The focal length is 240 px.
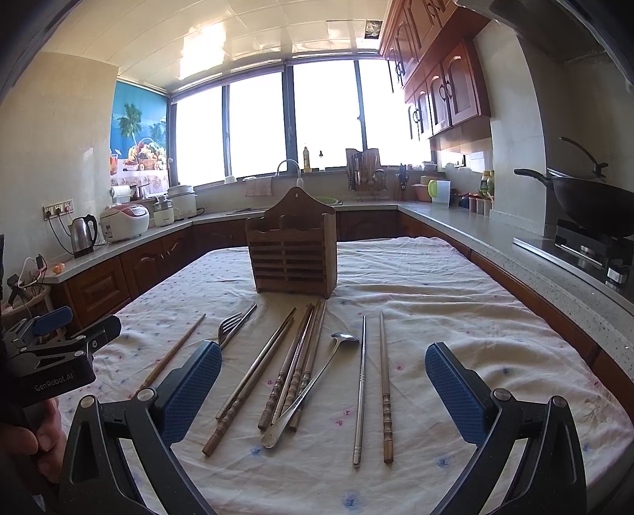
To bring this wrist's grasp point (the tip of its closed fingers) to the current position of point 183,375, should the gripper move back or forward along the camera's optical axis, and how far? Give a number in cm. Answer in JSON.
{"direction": "back", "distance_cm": 5.6}

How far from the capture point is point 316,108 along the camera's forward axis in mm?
1891

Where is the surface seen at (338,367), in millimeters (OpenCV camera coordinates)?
(18, 102, 246)

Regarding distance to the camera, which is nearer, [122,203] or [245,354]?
[245,354]

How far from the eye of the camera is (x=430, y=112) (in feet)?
3.980

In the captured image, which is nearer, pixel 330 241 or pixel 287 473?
pixel 287 473

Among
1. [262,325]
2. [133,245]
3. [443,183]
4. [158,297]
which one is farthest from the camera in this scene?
[443,183]

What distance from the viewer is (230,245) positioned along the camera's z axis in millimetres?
1600

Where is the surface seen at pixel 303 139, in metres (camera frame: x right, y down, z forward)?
(-0.172, -1.212, 1.995)

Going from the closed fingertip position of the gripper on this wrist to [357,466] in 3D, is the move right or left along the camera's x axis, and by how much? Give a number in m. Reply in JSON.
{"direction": "right", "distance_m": 0.024}

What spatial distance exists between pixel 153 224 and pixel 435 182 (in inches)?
79.24

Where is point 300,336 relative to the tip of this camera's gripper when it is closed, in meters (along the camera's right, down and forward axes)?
(-0.029, 0.045, 0.173)

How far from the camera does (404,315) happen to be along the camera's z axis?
13.17 inches

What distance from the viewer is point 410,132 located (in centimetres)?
170.7

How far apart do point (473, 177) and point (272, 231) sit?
1522 mm

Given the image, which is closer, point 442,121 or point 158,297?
point 158,297

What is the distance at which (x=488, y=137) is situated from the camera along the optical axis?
3.353ft

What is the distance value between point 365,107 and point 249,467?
2.425 meters

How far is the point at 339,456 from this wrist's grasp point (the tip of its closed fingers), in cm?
10.2

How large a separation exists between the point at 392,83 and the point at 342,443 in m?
2.265

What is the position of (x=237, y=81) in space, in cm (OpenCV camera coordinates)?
(-85.0, -191.4, 178.6)

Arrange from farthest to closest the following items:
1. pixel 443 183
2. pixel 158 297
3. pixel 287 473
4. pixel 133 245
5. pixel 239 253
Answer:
pixel 443 183, pixel 133 245, pixel 239 253, pixel 158 297, pixel 287 473

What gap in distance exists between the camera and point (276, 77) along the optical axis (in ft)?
5.876

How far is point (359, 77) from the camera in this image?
1.730 meters

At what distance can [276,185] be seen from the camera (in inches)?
77.05

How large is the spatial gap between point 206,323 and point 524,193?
3.253 feet

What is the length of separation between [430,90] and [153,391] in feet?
5.696
